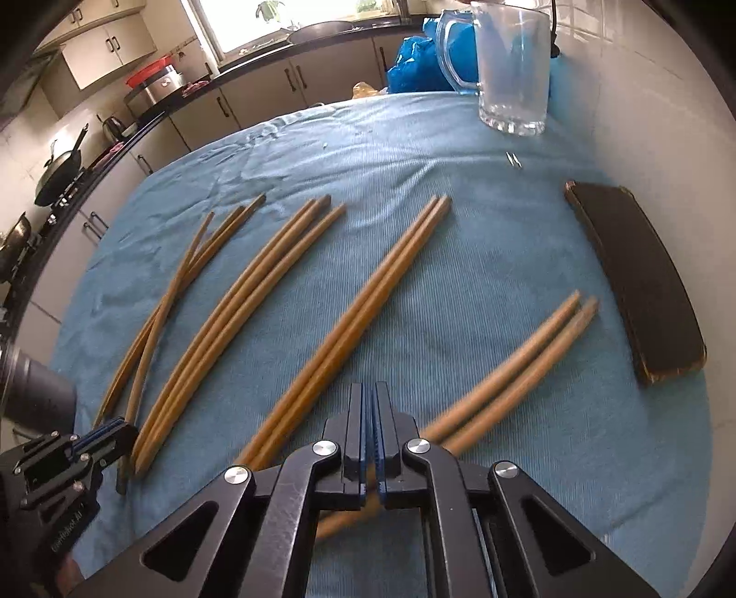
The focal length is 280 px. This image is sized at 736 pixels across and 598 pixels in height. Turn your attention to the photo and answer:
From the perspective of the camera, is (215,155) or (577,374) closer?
(577,374)

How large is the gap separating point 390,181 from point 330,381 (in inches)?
6.04

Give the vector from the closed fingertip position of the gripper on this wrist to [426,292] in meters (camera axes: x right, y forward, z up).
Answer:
(0.033, 0.018, 0.050)

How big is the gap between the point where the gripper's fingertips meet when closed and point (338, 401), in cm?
1.3

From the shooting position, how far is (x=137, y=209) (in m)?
0.314

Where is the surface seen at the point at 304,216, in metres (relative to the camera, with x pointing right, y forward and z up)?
(-0.041, 0.188, 0.071)

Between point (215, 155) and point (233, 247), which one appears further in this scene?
point (215, 155)

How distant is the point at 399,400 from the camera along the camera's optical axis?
124 mm

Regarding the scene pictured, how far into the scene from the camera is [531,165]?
0.184 meters

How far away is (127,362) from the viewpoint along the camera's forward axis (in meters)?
0.163

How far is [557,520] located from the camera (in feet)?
0.140

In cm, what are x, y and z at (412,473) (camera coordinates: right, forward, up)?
(1.5, 7.3, -4.6)

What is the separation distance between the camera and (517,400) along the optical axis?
108 millimetres

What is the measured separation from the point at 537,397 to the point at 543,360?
0.058 feet

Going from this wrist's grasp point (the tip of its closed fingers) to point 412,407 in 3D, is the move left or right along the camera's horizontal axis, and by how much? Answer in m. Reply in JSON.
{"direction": "right", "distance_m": 0.021}

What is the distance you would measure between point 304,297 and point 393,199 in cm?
9.4

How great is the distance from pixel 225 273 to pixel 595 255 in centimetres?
25.7

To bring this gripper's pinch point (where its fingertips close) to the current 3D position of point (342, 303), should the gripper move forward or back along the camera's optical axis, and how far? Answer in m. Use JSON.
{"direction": "forward", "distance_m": 0.025}

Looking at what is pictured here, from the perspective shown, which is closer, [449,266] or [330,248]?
[449,266]

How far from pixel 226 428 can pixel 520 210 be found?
22.8cm

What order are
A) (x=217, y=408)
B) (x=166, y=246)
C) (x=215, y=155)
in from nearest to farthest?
(x=217, y=408) → (x=166, y=246) → (x=215, y=155)

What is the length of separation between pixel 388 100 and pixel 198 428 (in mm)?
402

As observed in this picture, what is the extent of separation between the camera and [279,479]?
0.210 ft

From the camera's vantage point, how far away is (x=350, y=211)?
0.189 metres

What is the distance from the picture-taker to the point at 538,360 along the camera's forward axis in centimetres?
11.3

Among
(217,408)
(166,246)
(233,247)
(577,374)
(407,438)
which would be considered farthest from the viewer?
(166,246)

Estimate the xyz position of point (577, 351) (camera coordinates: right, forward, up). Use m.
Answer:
(0.111, 0.114, -0.018)
